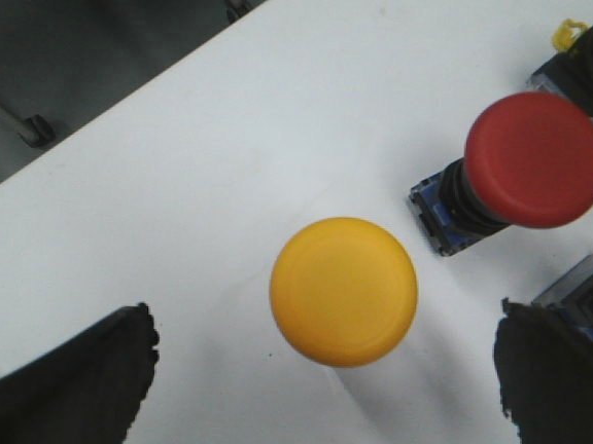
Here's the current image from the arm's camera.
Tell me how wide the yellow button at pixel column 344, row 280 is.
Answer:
3.7 cm
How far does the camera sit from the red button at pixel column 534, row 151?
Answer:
13.5 cm
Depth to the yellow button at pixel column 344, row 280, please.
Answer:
12.7 cm
